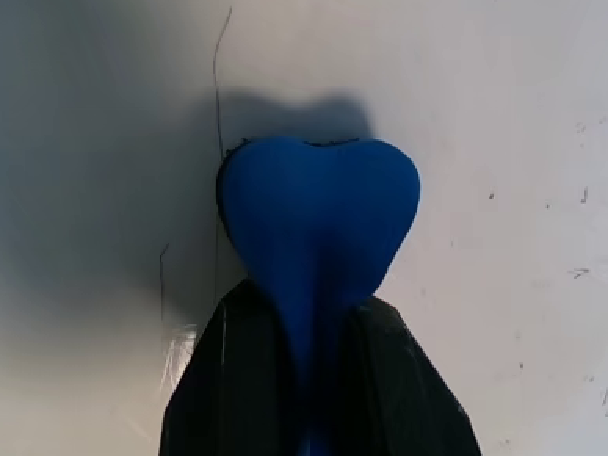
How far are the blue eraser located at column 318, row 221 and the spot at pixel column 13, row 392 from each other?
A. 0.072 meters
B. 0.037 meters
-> A
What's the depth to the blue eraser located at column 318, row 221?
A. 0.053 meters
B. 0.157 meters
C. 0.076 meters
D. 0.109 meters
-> D
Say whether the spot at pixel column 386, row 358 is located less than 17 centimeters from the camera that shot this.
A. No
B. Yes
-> B
